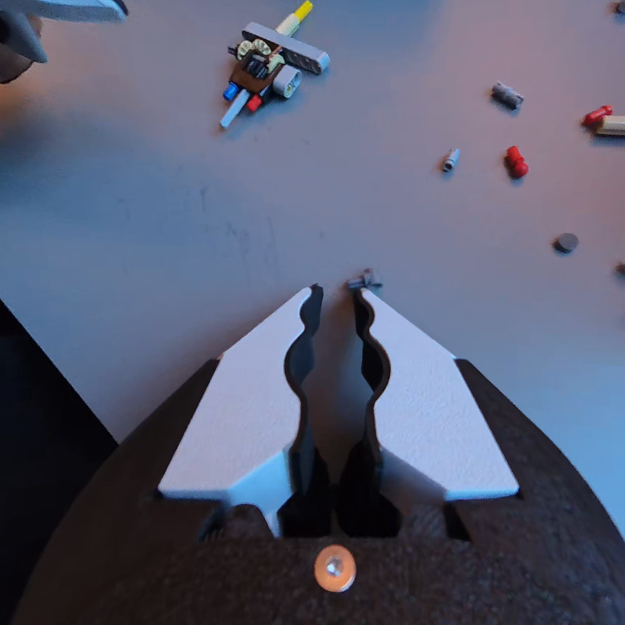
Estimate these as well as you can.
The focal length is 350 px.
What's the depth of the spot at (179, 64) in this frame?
0.223 m
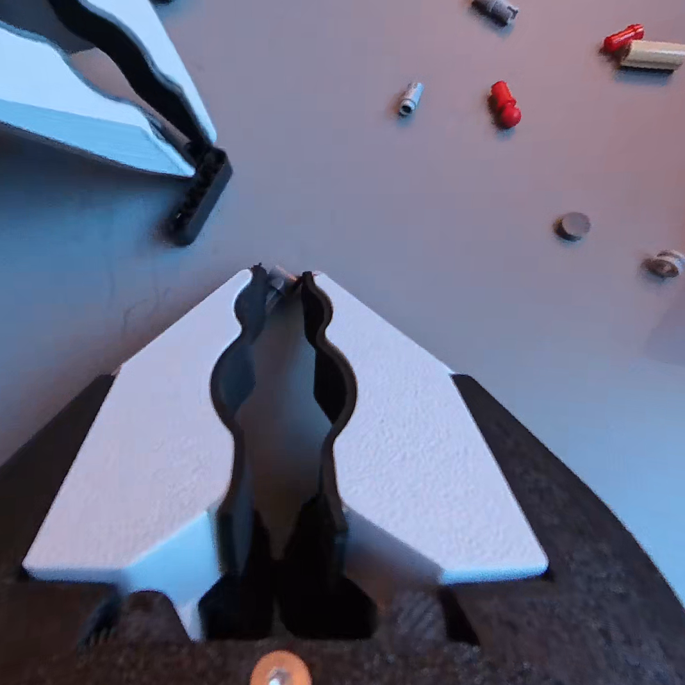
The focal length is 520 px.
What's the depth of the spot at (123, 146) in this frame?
0.136 m
